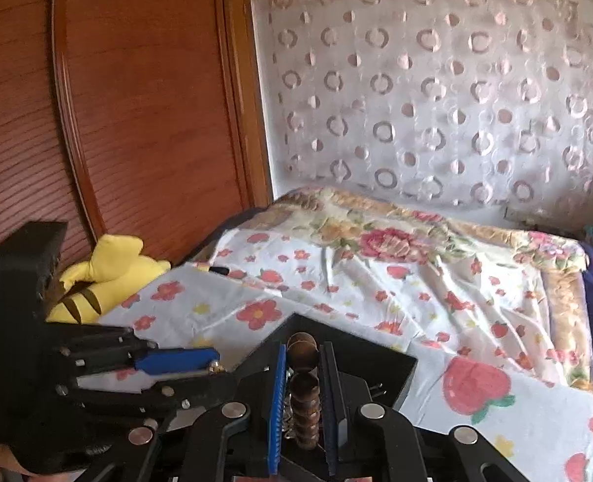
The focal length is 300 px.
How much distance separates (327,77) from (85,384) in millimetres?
2059

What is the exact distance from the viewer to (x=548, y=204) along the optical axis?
4.544ft

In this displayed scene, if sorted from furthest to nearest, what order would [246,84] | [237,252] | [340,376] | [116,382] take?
1. [246,84]
2. [237,252]
3. [116,382]
4. [340,376]

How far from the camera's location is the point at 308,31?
170.8 cm

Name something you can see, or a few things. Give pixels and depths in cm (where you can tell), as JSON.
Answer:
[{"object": "yellow plush toy", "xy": [106, 274], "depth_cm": 62.9}, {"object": "wooden wardrobe", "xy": [57, 117]}, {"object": "dark bead bracelet", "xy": [303, 402]}]

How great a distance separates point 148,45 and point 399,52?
142.3 centimetres

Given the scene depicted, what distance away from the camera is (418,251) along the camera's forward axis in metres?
0.976

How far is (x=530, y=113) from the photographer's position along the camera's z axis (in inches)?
49.68

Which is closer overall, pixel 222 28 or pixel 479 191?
pixel 222 28

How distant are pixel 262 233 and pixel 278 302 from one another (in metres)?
0.729

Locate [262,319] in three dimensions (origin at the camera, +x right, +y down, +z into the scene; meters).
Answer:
(-0.043, 0.096, 0.366)

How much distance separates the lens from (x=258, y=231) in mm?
1120

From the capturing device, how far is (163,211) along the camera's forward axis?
99.0 cm

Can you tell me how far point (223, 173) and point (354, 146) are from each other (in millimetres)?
1075

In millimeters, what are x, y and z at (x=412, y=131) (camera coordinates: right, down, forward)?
(718, -703, 1725)

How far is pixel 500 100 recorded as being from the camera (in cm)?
133.9

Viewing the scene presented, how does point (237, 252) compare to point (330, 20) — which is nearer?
point (237, 252)

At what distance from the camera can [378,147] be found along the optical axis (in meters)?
1.893
